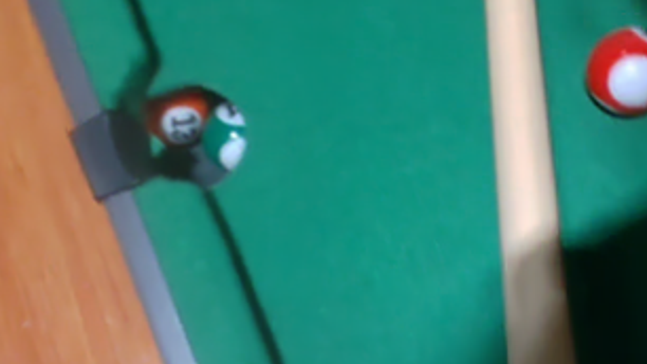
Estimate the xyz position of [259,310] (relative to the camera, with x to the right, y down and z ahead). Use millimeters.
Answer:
(-19, 38, 287)

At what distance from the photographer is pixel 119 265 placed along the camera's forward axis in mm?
353

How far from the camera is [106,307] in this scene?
351 mm

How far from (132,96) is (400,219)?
0.296 ft

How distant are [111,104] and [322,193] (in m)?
0.068

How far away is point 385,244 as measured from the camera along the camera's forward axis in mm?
291

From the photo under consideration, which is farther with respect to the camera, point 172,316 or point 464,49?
point 464,49

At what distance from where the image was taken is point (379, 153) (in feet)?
0.973

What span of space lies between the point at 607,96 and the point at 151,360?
0.183m

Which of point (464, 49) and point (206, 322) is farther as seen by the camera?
point (464, 49)

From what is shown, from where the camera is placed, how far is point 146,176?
28.7 cm

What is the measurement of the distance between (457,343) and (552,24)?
4.10 inches

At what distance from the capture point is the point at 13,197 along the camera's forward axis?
1.189 ft

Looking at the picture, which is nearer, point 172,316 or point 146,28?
point 172,316

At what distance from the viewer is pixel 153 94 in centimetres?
30.8

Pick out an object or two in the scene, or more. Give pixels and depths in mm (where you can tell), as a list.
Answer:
- pool ball (629, 70): 271 mm
- wooden cue stick (512, 125)
- green-and-red ball (197, 130): 335 mm

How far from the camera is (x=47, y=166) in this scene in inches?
14.32

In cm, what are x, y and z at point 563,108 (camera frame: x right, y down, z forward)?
(7.4, -2.3, 29.2)
